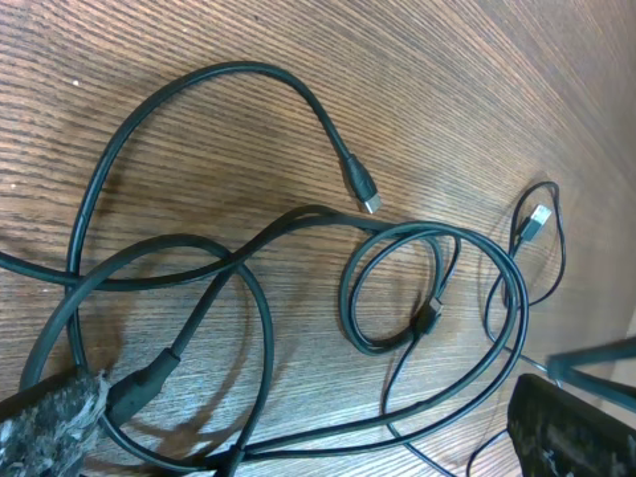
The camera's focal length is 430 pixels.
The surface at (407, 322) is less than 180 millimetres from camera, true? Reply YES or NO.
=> NO.
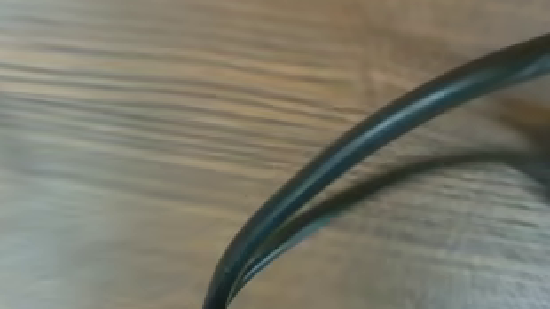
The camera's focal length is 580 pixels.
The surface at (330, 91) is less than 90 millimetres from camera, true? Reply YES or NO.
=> NO.
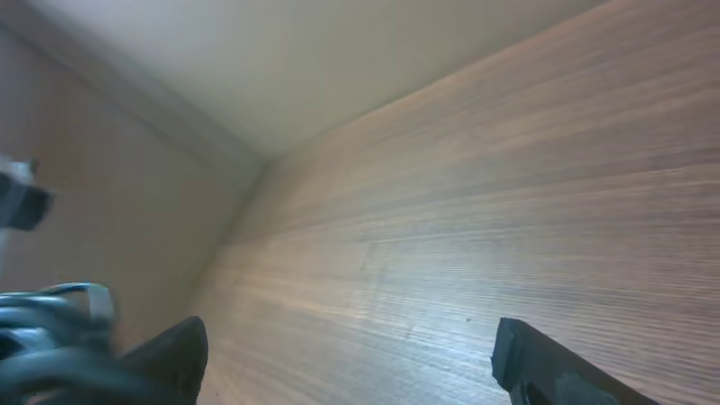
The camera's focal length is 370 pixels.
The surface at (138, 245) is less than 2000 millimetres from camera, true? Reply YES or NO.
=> YES.
